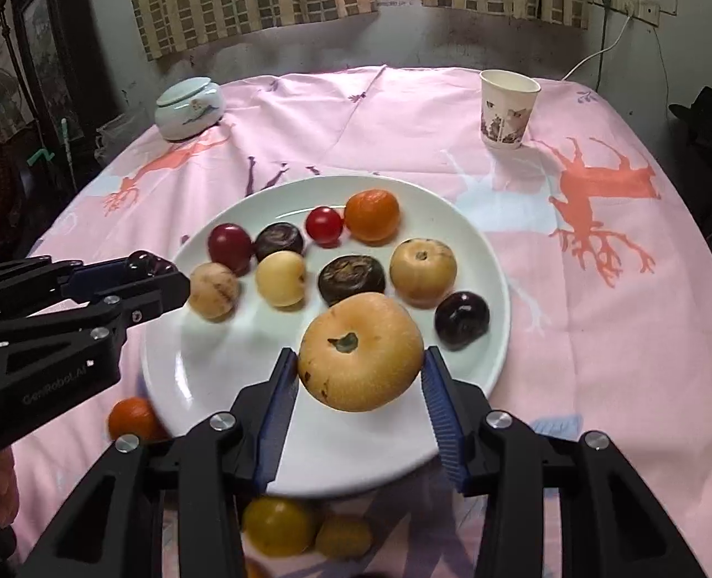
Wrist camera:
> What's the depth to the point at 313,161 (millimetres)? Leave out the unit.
377
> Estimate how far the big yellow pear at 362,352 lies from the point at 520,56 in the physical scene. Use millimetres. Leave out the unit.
1104
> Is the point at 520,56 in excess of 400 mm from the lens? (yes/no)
Yes.
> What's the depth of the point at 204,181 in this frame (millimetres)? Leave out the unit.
389
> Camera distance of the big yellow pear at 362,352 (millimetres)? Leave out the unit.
112
